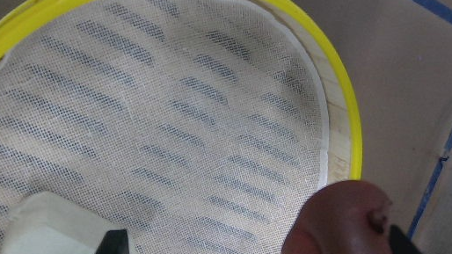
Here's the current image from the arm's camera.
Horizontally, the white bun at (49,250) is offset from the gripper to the left.
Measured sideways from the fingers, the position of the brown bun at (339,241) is 1.2 inches to the right.
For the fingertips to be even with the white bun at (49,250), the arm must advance 1.6 inches.
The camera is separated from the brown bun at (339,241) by 5.6 inches.
